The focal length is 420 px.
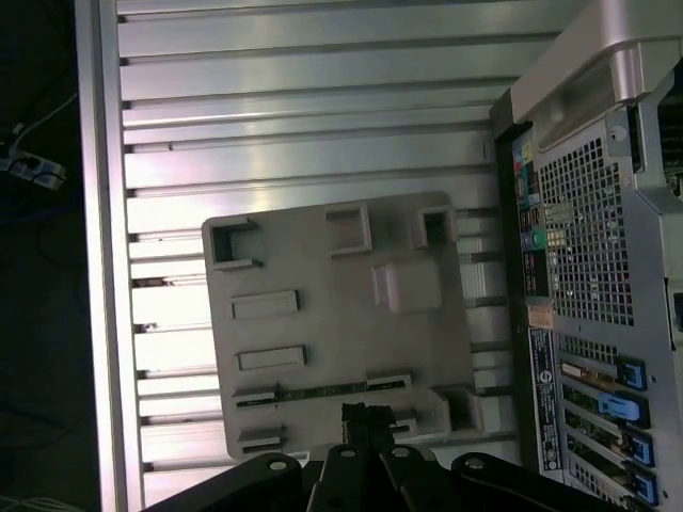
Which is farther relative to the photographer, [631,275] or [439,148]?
[439,148]

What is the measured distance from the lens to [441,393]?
0.359 m

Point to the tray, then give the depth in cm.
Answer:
[321, 321], 35.9 cm

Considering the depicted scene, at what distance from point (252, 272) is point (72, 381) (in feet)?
3.523

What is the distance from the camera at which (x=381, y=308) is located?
0.362 meters

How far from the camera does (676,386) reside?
0.204 metres

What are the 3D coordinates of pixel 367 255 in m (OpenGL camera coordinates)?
(0.024, 0.006, -0.363)

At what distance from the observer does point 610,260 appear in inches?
9.64

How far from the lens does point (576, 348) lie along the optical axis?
0.950 feet

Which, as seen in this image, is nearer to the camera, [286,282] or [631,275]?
[631,275]

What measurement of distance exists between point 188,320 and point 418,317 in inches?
7.84

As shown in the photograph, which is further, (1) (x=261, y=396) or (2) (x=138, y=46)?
(2) (x=138, y=46)

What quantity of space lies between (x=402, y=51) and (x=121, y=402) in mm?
398

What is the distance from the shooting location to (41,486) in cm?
113.9

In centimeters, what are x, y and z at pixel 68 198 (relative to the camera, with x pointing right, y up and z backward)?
(-75.8, 17.7, -117.2)

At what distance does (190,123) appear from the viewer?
37.4 cm

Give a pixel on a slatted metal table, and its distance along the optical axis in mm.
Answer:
[300, 107], 376 mm

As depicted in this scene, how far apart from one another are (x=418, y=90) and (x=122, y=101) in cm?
26.5

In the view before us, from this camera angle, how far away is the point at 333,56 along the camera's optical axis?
378mm
